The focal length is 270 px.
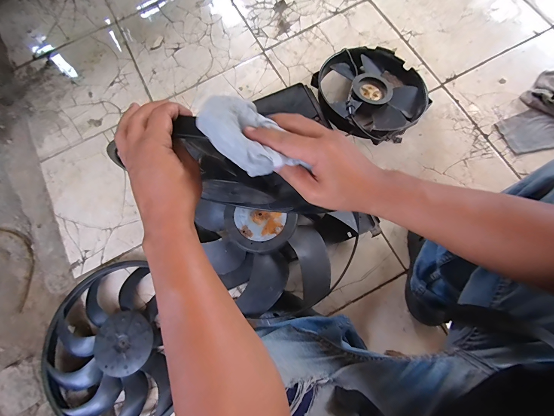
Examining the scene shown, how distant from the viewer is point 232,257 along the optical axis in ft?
2.131

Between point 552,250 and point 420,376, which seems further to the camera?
point 420,376

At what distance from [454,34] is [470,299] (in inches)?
32.94

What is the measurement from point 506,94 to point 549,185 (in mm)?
621

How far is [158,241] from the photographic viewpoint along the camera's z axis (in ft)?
0.849

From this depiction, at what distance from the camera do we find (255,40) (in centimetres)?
89.1

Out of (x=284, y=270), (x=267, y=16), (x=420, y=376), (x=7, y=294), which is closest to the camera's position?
(x=420, y=376)

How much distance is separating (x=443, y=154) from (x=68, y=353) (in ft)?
3.632

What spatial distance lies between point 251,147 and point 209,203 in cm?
42.0

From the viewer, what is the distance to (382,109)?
2.370 feet

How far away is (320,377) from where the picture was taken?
0.948ft

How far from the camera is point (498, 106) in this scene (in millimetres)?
760

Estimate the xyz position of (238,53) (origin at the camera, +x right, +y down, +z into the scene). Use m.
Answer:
(-0.125, -0.504, 0.882)

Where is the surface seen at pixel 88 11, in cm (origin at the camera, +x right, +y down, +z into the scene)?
(-64.8, -67.6, 93.2)

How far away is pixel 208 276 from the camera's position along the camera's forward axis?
0.264 m

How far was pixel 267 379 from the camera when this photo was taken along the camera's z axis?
0.236 metres

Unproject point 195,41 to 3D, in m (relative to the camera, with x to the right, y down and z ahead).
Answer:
(-0.273, -0.555, 0.904)

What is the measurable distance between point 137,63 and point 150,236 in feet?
2.839

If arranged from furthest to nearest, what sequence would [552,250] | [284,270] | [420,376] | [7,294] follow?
[7,294], [284,270], [420,376], [552,250]

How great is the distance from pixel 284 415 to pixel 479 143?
2.725 feet

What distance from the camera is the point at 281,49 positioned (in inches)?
34.68

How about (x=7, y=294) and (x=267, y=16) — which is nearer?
(x=7, y=294)

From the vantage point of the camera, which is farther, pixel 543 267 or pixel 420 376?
pixel 420 376
